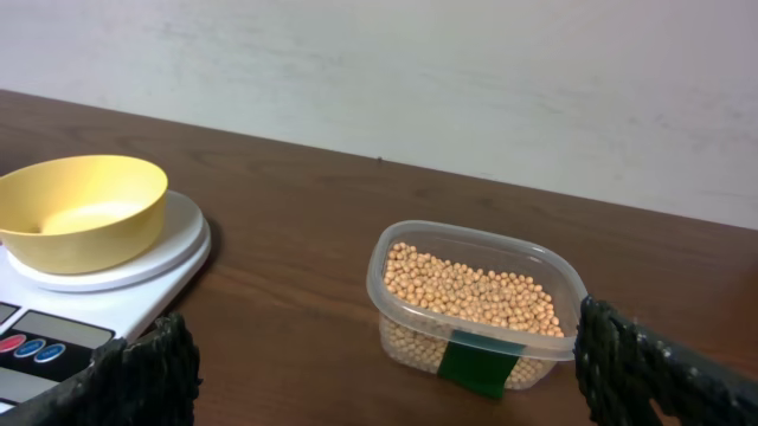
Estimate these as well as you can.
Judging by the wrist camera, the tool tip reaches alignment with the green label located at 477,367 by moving down.
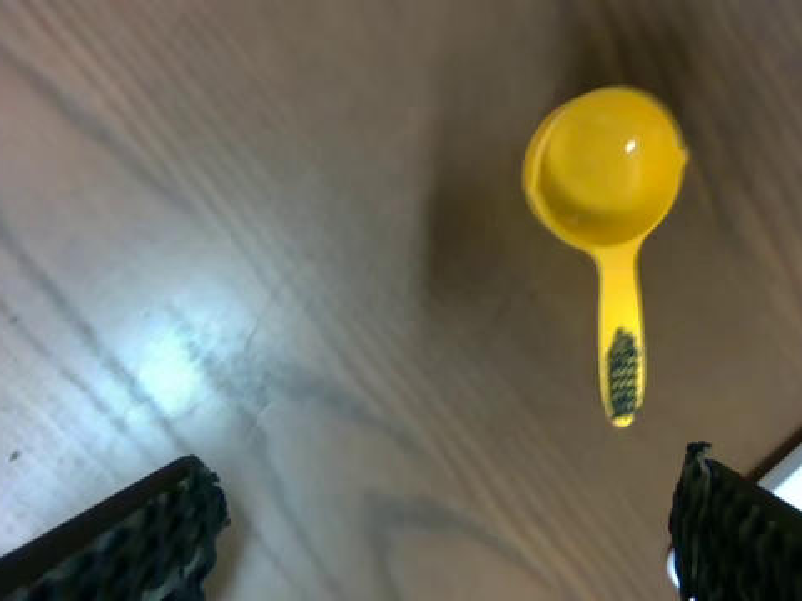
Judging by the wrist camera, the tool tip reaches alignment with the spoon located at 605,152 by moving up.
